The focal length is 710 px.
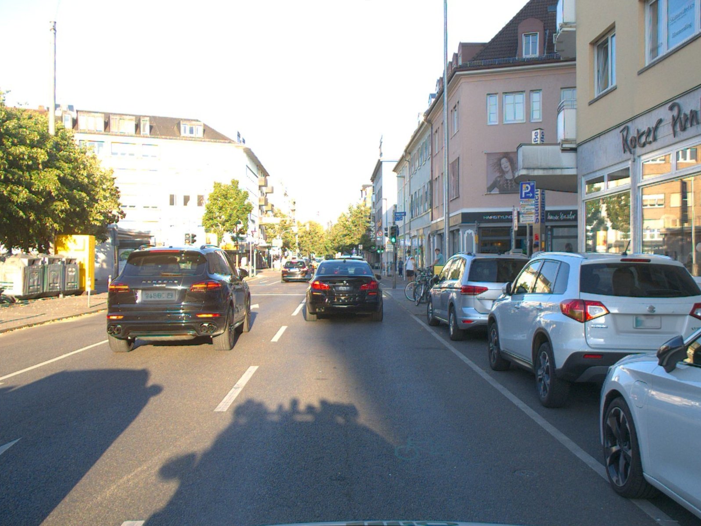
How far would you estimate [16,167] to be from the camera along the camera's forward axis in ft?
85.7

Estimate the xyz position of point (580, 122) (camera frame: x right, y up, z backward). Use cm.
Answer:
(634, 369, -1938)

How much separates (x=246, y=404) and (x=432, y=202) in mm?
43639

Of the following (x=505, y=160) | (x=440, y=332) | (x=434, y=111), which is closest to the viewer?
(x=440, y=332)

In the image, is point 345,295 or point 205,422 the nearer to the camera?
point 205,422

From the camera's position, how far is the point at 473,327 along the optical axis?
1297cm

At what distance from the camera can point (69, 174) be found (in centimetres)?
2877

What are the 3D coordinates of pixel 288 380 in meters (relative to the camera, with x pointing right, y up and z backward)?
(-0.77, -1.40, -8.85)

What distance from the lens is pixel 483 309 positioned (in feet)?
42.5

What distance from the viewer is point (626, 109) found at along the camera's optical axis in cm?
1619

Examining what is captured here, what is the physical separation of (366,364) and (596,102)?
11.2 meters

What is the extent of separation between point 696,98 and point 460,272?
5348 millimetres

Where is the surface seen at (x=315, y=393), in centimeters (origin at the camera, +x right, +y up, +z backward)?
(-39, -141, -802)

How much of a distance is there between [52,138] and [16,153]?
4.02 m

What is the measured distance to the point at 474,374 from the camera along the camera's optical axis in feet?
30.9

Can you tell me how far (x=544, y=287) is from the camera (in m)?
8.15

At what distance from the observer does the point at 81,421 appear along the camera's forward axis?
6696 mm

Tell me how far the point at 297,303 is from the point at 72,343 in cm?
1092

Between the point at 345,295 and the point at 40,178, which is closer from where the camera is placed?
the point at 345,295

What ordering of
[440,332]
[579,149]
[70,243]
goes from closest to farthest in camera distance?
[440,332], [579,149], [70,243]

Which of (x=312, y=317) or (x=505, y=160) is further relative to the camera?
(x=505, y=160)

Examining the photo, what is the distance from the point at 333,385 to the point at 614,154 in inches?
447

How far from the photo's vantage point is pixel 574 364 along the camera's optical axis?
691 centimetres
